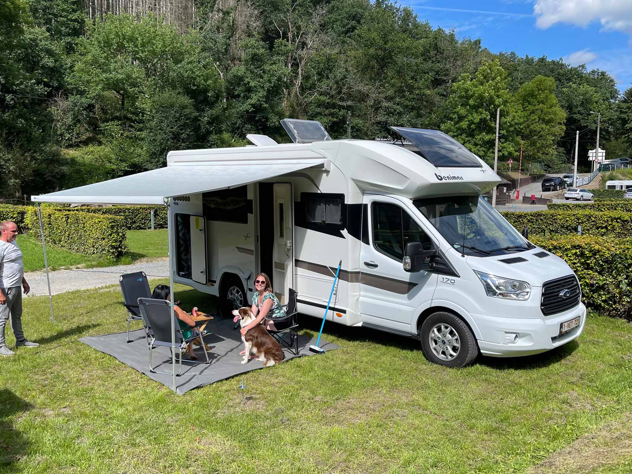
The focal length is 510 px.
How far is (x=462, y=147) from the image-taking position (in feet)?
25.3

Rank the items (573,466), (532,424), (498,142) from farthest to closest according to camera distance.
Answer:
(498,142) → (532,424) → (573,466)

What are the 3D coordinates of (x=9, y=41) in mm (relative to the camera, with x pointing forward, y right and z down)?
(30393, -17956, -11475)

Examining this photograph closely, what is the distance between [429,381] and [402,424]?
3.55 feet

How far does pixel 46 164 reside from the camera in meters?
31.6

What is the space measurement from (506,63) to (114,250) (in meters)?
69.4

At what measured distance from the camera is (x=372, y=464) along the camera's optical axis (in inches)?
169

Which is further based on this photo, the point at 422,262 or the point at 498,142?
the point at 498,142

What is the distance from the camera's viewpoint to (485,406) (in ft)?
17.4

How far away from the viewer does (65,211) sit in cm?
1736

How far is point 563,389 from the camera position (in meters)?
5.68

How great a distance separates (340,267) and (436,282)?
4.73 ft

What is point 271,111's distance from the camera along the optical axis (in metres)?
41.0

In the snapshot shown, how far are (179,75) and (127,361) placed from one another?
33.4 m

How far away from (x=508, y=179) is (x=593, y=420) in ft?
194

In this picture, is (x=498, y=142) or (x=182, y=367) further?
(x=498, y=142)

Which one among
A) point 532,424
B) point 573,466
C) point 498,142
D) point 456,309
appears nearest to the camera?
point 573,466

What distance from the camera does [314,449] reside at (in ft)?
14.9

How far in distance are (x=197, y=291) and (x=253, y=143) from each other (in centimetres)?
388

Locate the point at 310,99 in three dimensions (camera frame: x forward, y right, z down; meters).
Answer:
(44.02, -0.50, -11.82)

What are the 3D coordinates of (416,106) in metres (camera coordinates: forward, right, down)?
(51.85, 10.20, -13.31)

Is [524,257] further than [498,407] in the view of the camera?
Yes

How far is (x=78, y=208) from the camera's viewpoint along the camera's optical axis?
64.5ft
